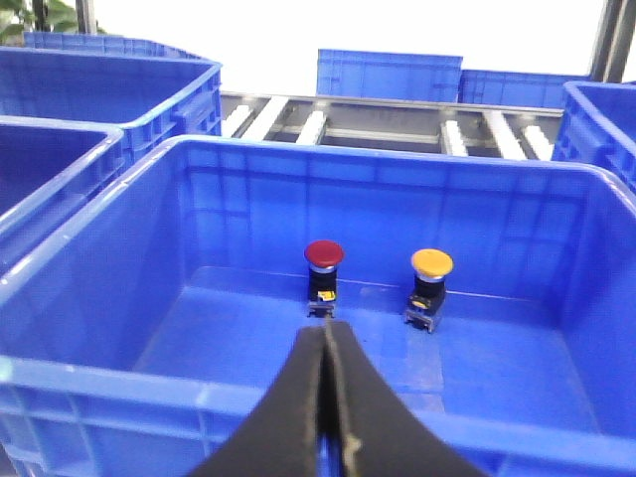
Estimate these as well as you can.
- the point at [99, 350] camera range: 14.9 inches
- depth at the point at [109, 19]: 82.4 inches
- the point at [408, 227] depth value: 19.7 inches
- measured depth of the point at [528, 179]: 18.0 inches
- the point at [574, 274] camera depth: 18.4 inches
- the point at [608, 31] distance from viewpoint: 63.5 inches
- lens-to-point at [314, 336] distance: 4.1 inches
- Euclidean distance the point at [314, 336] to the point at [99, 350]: 13.0 inches
